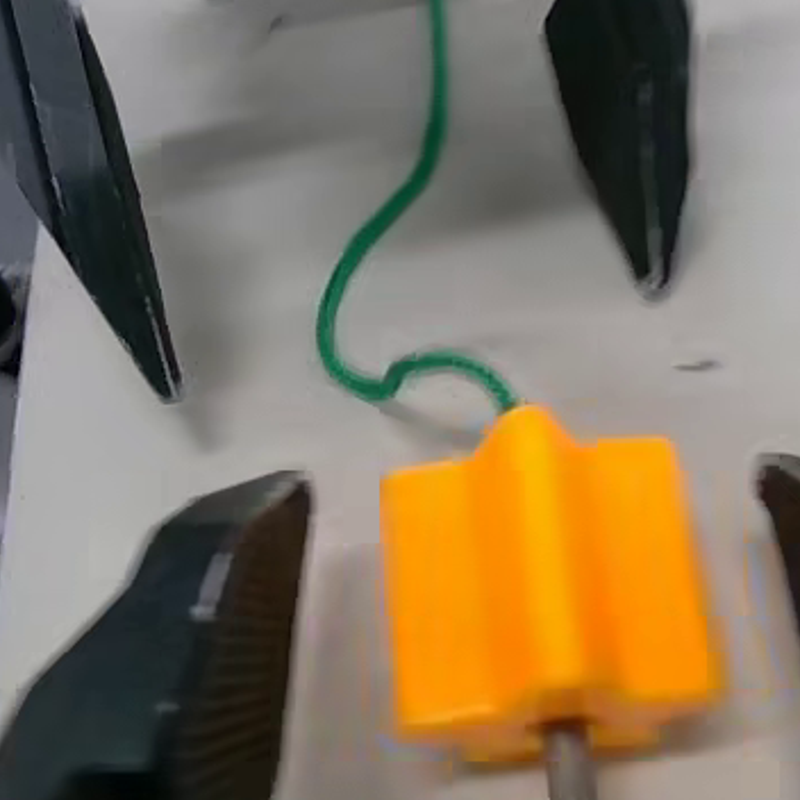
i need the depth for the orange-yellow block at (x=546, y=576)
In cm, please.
8.4

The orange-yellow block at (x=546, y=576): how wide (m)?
0.033

